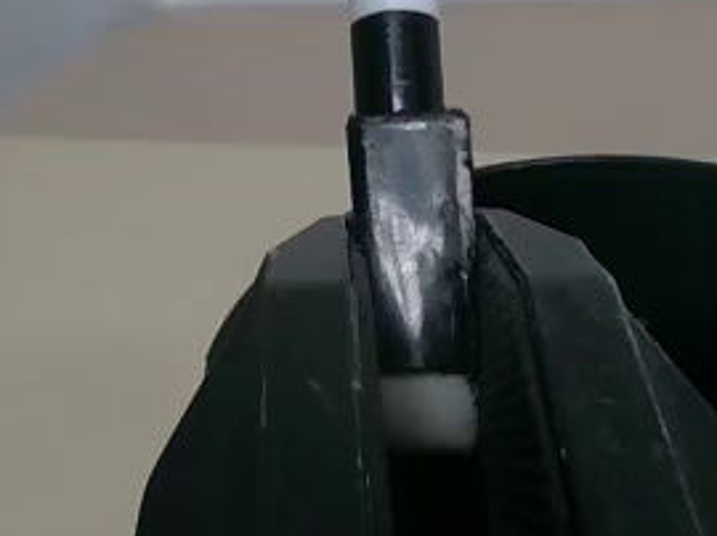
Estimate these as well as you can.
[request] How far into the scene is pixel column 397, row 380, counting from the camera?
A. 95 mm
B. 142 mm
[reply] A.
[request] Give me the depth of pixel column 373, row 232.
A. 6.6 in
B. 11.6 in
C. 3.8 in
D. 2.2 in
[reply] C.
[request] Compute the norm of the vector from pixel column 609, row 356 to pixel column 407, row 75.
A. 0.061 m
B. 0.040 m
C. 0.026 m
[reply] B.
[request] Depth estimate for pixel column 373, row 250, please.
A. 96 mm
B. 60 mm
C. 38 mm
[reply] A.
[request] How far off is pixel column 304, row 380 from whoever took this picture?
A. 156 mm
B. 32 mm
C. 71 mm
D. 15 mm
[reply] C.
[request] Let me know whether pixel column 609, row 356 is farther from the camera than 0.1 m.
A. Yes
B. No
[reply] B.
